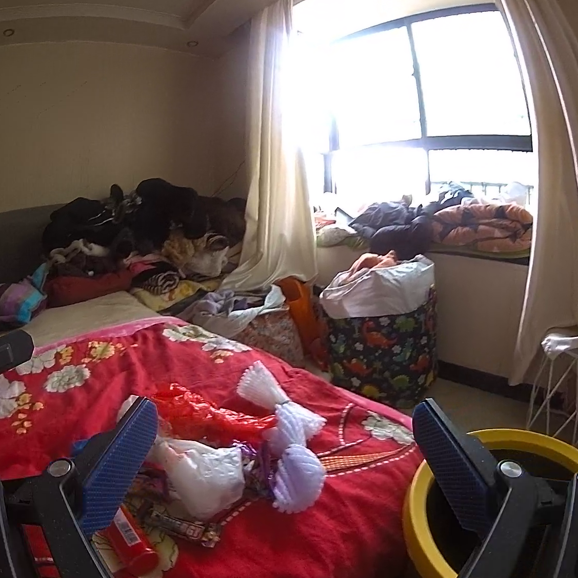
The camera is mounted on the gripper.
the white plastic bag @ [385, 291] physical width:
7 inches
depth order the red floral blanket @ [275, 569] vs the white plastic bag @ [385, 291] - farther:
the white plastic bag
